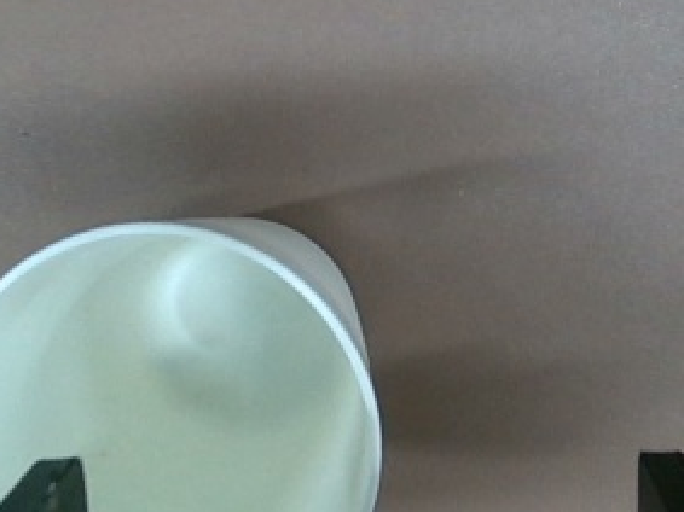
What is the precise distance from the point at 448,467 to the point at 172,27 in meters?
0.130

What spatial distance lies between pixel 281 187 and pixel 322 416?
5.7 centimetres

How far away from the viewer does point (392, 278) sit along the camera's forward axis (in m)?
0.235

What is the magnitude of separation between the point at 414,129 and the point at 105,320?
0.279ft

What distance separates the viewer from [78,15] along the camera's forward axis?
23.5 cm

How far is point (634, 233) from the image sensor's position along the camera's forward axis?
224mm

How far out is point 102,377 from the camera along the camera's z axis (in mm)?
224

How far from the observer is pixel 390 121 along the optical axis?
0.748 feet

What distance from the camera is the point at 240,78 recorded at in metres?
0.232

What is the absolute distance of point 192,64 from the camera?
9.16 inches

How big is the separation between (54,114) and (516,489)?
0.149m

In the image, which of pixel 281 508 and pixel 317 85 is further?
pixel 317 85

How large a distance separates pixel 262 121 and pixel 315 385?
67 mm

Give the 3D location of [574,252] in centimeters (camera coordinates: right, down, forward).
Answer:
(5.7, -0.1, 22.7)

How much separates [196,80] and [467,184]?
0.072 metres

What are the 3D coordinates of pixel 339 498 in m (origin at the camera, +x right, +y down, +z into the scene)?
(0.000, 0.045, 0.182)

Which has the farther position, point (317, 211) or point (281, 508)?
point (317, 211)

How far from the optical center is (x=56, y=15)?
0.774ft

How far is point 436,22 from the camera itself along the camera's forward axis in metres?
0.222

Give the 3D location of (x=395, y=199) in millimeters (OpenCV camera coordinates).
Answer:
(13, -14, 231)

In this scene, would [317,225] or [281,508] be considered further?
[317,225]
